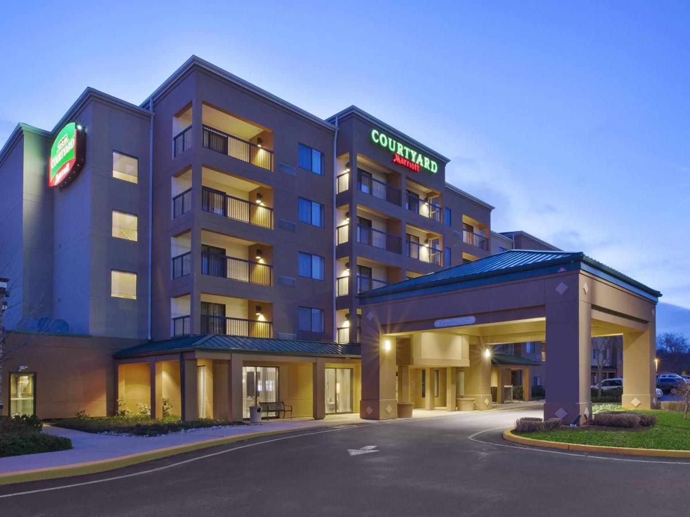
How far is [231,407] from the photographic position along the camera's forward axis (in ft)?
80.8

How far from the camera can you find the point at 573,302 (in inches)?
738

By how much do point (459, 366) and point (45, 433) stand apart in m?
20.9

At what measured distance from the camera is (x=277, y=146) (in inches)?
1254

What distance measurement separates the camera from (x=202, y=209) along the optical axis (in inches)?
1116

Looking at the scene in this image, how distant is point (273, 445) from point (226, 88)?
63.9 feet

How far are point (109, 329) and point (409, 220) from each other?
1910cm

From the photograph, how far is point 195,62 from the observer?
28455 millimetres

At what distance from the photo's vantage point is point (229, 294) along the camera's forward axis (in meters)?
28.9

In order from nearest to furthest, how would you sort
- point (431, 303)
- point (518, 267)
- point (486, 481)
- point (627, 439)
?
point (486, 481) < point (627, 439) < point (518, 267) < point (431, 303)

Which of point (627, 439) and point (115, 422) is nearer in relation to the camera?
point (627, 439)

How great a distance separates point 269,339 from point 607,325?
601 inches

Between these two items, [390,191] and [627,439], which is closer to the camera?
[627,439]

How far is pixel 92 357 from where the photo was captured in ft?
92.5

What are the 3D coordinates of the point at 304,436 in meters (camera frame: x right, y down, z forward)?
(-1.33, 5.88, 19.23)

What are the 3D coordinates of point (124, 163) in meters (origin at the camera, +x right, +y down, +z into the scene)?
(-11.44, -4.93, 30.85)

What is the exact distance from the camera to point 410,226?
3914 centimetres

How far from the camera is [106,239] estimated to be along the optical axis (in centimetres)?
2946

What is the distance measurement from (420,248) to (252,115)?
1563 cm

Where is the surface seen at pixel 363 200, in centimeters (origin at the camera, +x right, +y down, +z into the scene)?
(113, -339, 3418)

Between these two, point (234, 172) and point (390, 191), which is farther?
point (390, 191)

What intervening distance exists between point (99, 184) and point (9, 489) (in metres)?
20.6

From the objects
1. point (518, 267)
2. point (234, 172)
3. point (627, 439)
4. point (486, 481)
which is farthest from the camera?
point (234, 172)
